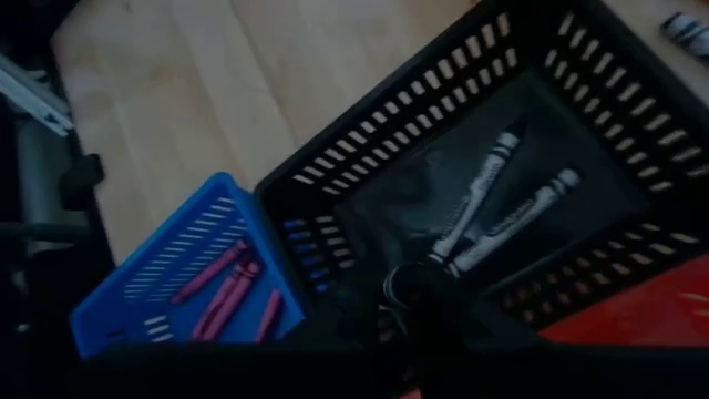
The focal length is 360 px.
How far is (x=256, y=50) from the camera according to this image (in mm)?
245

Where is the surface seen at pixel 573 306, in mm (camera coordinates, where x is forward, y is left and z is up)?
(117, -70, -34)

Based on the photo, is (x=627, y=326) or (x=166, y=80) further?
(x=166, y=80)

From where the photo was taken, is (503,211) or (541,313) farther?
(503,211)

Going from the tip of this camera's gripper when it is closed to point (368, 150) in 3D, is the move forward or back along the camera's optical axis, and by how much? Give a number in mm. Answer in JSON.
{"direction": "forward", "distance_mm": 69}

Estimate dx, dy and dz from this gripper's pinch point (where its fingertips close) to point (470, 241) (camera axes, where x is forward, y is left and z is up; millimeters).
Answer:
(68, -44, -1)

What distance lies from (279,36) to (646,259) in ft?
0.751

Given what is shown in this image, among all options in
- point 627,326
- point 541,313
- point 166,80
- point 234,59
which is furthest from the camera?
point 166,80

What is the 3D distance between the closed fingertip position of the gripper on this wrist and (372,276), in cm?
2.7

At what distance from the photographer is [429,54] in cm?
14.1

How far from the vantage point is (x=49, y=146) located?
1690 mm

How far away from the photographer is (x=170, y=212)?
271 mm

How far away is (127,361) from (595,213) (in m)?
0.175

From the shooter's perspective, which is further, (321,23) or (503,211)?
(321,23)

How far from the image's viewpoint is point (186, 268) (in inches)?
9.22

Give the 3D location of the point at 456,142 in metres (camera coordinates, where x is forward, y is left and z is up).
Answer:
(0.184, -0.050, 0.030)

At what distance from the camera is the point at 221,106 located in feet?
0.838

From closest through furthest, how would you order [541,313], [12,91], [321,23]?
1. [541,313]
2. [321,23]
3. [12,91]

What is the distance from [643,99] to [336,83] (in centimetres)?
15.1

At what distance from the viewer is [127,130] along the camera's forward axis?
298 mm

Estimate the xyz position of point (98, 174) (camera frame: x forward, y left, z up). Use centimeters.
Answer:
(30.5, 22.2, 2.3)

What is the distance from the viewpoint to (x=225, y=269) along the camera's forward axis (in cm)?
24.3

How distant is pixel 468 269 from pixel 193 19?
26.6 cm

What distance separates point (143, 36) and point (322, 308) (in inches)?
12.82

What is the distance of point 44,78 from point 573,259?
18.22 inches

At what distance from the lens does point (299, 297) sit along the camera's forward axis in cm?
15.6

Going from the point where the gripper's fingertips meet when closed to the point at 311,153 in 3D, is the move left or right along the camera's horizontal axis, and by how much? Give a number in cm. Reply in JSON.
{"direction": "left", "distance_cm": 3.1}
